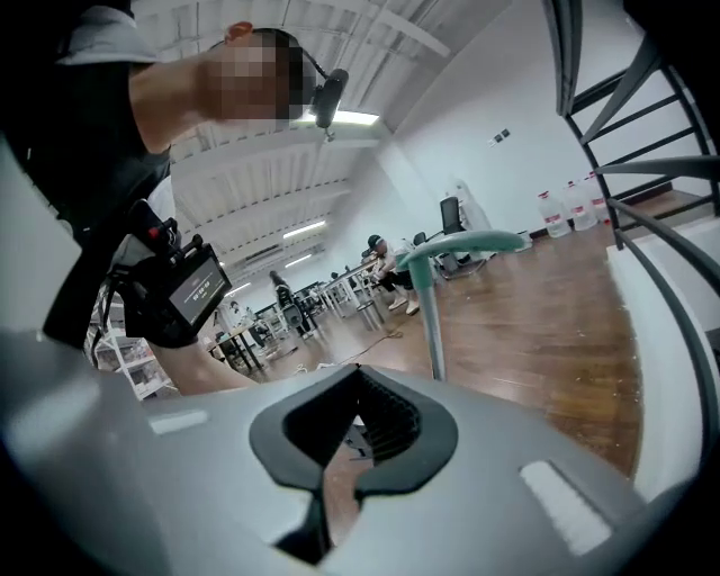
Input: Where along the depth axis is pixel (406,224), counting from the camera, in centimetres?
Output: Around 307.2 cm.
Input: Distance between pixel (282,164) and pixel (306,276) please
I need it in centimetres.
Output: Around 273.5 cm.
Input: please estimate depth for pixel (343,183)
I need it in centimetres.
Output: Around 368.3 cm.
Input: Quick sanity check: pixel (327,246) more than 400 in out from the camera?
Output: No.
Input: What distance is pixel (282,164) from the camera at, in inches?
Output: Around 91.1 in.
